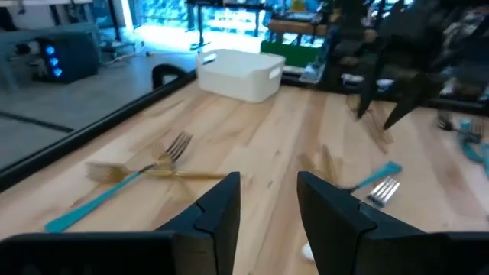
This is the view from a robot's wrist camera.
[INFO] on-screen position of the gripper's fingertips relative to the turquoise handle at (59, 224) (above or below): above
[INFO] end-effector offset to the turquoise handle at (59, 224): 22cm to the left, 13cm down, 13cm forward
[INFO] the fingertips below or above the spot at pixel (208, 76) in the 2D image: below
